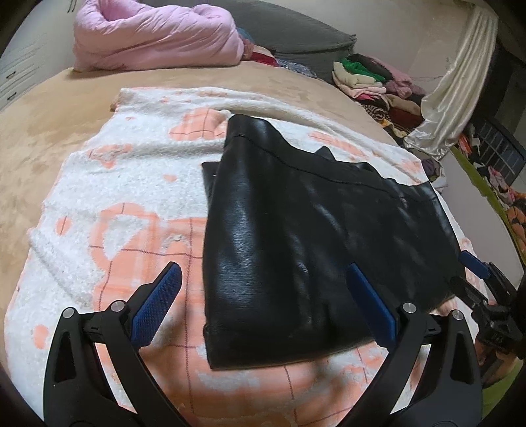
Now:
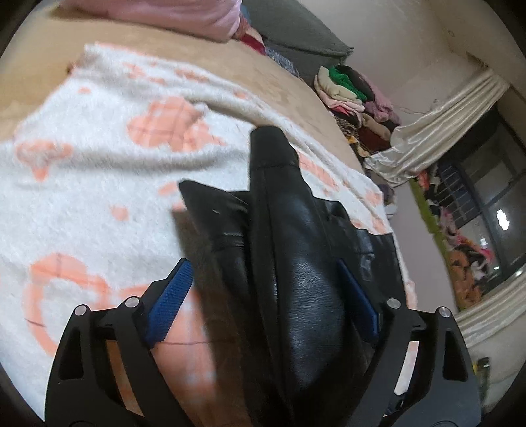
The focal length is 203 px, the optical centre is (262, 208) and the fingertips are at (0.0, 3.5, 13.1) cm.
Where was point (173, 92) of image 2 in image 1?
[198, 105]
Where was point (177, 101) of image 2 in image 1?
[203, 109]
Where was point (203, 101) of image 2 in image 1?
[224, 108]
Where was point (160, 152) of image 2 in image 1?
[196, 141]
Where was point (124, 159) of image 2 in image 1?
[170, 147]
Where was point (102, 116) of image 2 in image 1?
[148, 130]
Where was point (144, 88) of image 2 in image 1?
[176, 107]
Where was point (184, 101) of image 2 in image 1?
[208, 108]
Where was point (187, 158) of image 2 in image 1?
[217, 142]
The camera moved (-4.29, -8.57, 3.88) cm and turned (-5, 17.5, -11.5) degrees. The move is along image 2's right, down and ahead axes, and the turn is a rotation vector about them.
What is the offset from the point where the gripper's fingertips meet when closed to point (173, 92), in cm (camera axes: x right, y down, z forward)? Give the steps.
In image 1: (198, 105)
Lens distortion: noticeable, but triangulation still works here
Corrected for the turn = (198, 105) rotated by (5, -17.5, 11.5) degrees = (144, 44)
Parallax in y = 44 - 92 = -48 px
Pixels from centre = 44 - 208 = -164 px
Depth = (focal length * move down - pixels from centre * move ahead) / parallax = (203 * (-8.57) - (-164) * 3.88) / (-48) = (-1739.71 - (-636.32)) / (-48) = -1103.39 / (-48) = 23.0 cm
Right of the camera: about -12.5 cm
Down from the camera: about -16.2 cm
Offset = (right, down, depth) - fingertips = (-12.5, -16.2, 23.0) - (0.0, 3.5, 13.1) = (-12.5, -19.7, 9.9) cm
Would the fingertips close on that exact spot? no
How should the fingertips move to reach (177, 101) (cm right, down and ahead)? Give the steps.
In image 1: (203, 109)
Lens distortion: noticeable, but triangulation still works here
Corrected for the turn = (203, 109) rotated by (5, -17.5, 11.5) degrees = (150, 51)
Parallax in y = 51 - 101 = -50 px
Pixels from centre = 51 - 208 = -157 px
Depth = (focal length * move down - pixels from centre * move ahead) / parallax = (203 * (-8.57) - (-157) * 3.88) / (-50) = (-1739.71 - (-609.16)) / (-50) = -1130.55 / (-50) = 22.6 cm
Right of the camera: about -11.4 cm
Down from the camera: about -14.2 cm
Offset = (right, down, depth) - fingertips = (-11.4, -14.2, 22.6) - (0.0, 3.5, 13.1) = (-11.4, -17.7, 9.5) cm
Would the fingertips close on that exact spot? no
